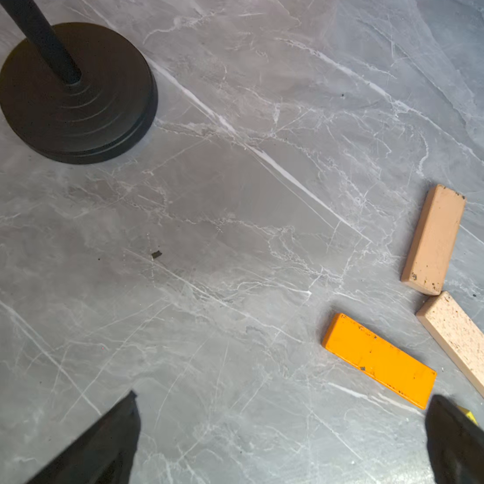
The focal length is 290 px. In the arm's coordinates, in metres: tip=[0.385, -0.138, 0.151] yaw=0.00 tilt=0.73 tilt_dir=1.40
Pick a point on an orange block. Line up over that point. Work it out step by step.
Orange block: at (379, 358)
Spot straight below the gripper: (259, 363)
Gap right in the image ≈ 0.089 m
Gap up in the image ≈ 0.003 m
Image right, in the arm's axes = (cos(yaw), sin(yaw)) = (cos(0.00), sin(0.00)) = (1.000, 0.000)
Image up, in the arm's axes = (-sin(yaw), cos(yaw)) = (0.000, 1.000)
Move = gap right · image right + gap up · image up = 0.089 · (1.000, 0.000) + 0.003 · (0.000, 1.000) = (0.089, 0.003) m
Target = tip + move = (0.385, -0.138) + (0.089, 0.003) = (0.474, -0.135) m
Distance to move = √(0.089² + 0.003²) = 0.089 m
Already lined up (within 0.02 m)? 0.089 ≥ 0.02, so no
